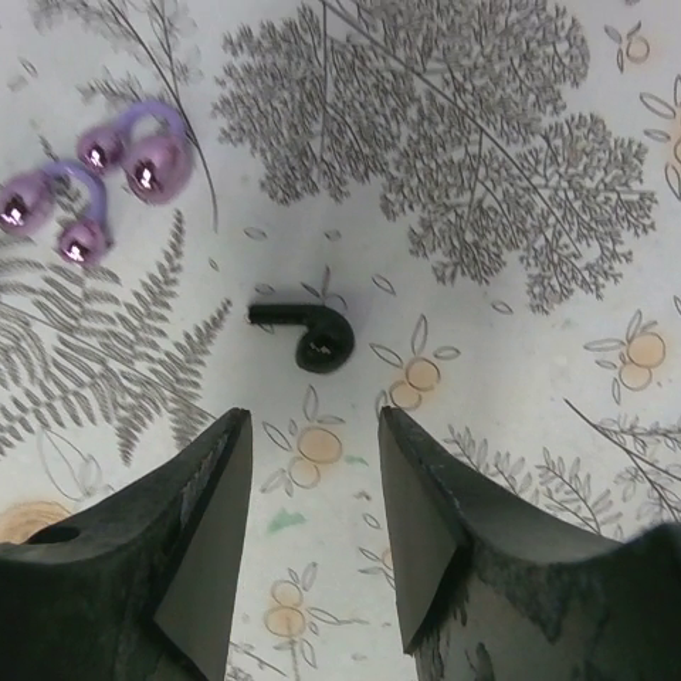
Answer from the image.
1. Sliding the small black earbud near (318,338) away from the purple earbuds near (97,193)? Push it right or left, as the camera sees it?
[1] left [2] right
2
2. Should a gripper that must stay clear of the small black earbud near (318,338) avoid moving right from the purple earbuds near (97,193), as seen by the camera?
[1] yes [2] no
1
